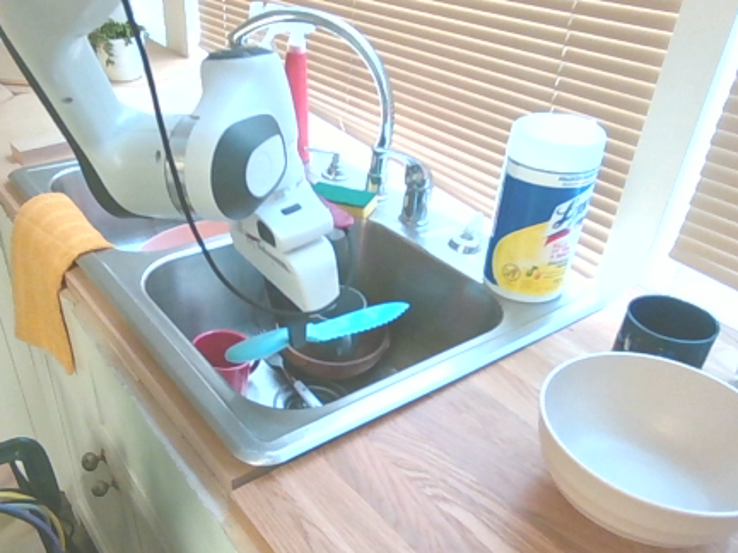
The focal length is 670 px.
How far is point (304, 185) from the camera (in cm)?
69.8
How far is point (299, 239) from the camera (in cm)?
65.9
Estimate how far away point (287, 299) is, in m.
0.766
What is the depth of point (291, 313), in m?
0.783
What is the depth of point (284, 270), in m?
0.714
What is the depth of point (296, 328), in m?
0.805
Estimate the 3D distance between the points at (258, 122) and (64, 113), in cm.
16.4
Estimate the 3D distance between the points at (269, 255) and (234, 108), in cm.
19.1
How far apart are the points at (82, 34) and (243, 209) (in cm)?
19.1
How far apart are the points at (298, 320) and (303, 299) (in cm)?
10.8
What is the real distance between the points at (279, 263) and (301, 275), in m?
0.059
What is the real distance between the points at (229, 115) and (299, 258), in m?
0.157
